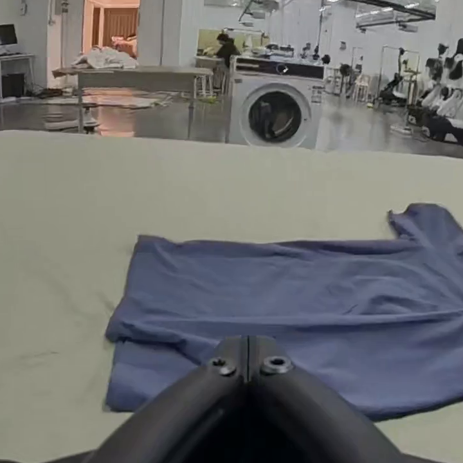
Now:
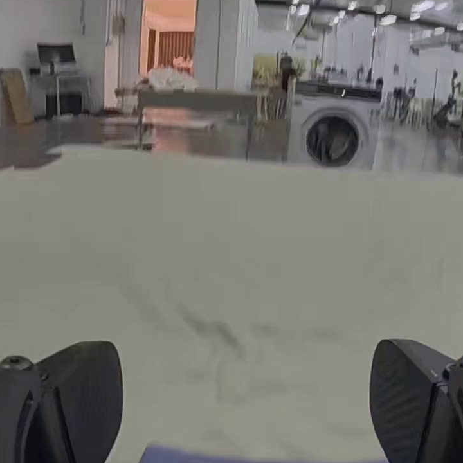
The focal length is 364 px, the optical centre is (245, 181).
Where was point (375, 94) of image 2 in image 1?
[317, 71]
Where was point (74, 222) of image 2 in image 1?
[4, 214]
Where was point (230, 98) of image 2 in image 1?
[173, 76]
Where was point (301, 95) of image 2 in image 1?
[243, 72]
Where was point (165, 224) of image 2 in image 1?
[96, 211]
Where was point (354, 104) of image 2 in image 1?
[296, 80]
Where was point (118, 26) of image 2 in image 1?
[61, 5]
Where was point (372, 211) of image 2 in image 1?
[310, 190]
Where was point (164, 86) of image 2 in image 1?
[103, 66]
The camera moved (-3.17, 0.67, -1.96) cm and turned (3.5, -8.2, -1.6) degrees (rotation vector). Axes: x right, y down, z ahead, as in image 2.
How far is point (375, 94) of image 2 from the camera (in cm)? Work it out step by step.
In image 1: (317, 71)
Lens distortion: too large to triangulate
Estimated depth ≈ 224.6 cm
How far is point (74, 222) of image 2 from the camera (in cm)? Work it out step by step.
In image 1: (4, 214)
Lens distortion: too large to triangulate
Estimated depth ≈ 64.4 cm
